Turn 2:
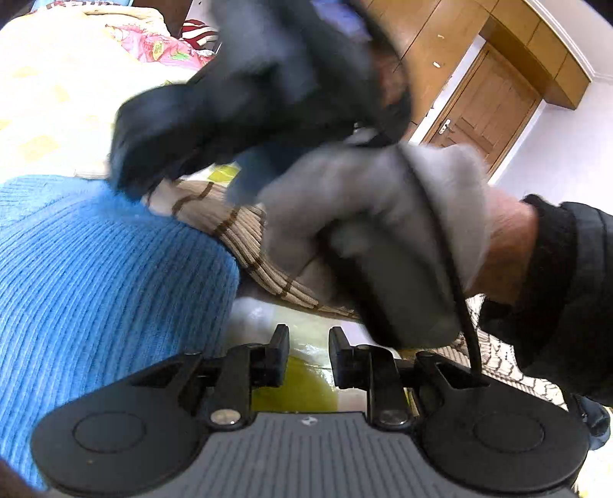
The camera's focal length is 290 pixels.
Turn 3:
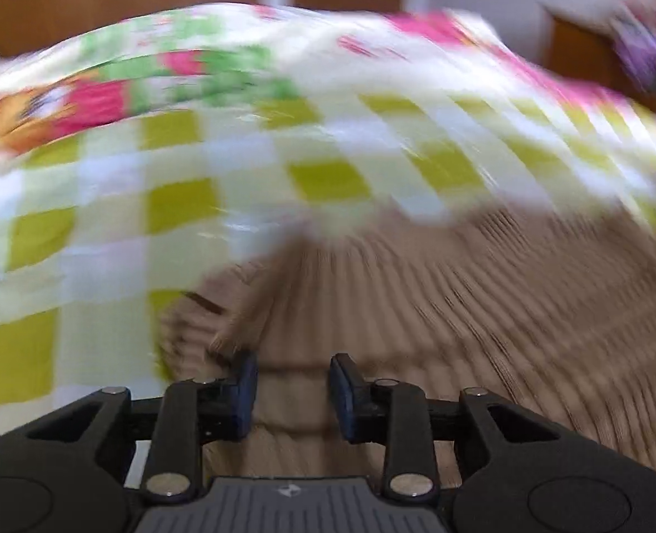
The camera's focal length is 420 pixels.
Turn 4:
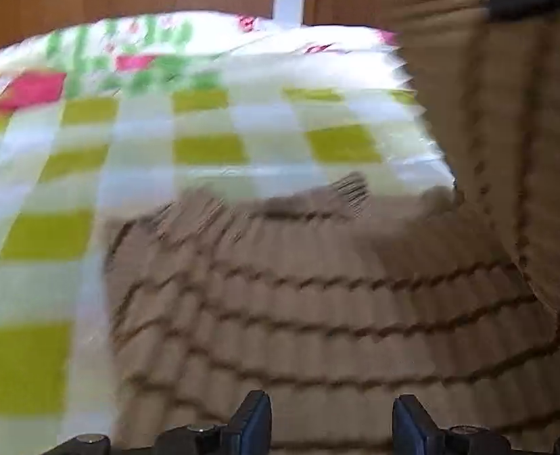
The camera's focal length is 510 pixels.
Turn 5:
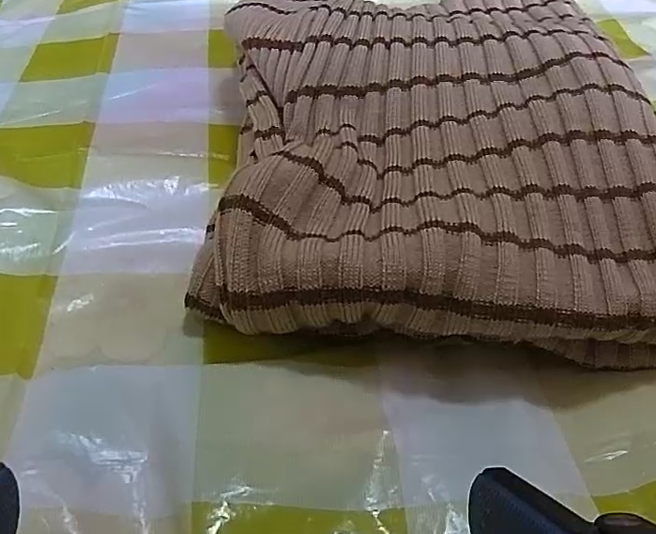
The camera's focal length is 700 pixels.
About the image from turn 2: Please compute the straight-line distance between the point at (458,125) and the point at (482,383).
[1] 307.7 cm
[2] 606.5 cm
[1]

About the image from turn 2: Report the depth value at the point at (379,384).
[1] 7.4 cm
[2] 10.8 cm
[1]

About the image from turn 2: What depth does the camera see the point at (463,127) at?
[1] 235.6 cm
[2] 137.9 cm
[1]

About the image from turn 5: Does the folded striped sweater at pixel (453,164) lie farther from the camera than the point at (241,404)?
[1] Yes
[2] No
[1]

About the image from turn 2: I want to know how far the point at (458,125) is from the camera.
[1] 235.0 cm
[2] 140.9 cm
[1]

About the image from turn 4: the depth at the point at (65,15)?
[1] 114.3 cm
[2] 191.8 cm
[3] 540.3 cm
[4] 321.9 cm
[2]

